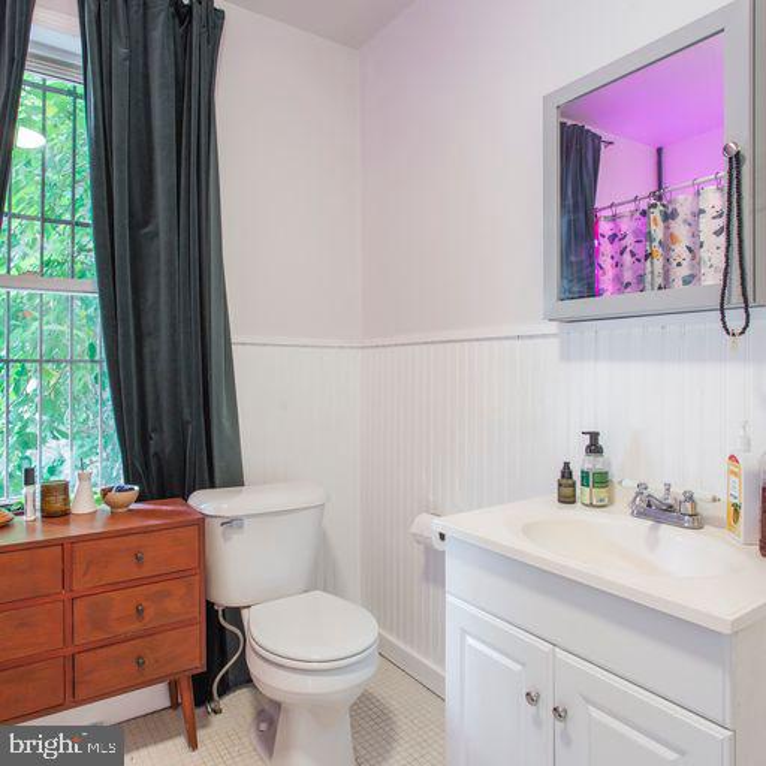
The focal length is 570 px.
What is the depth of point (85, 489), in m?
1.769
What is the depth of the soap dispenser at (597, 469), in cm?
146.6
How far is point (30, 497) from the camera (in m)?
1.688
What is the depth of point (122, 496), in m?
1.774
